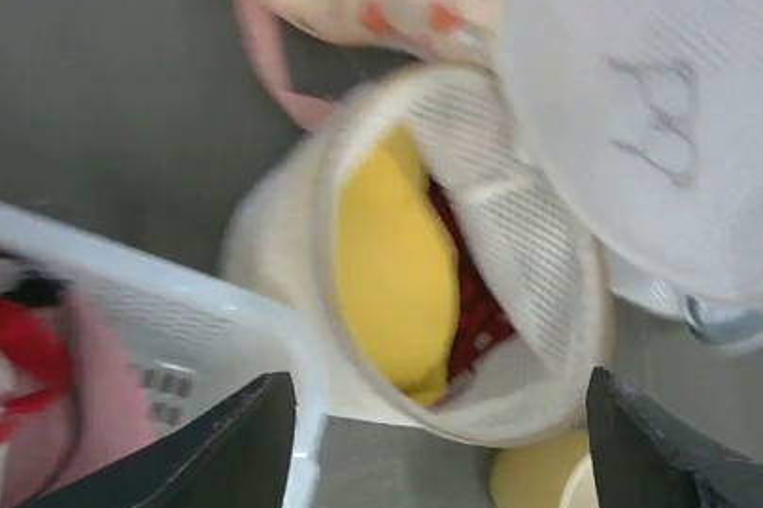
How far is the yellow bra at column 386, row 267 displaced sideways from the gripper fingers, in centimeters? Tell me briefly.
=> About 2.4 cm to the left, I think.
In the approach direction, what's the distance between the fingertips and the yellow bra at column 386, row 267, in centimeters? Tell me briefly.
=> I'd say 14.9 cm.
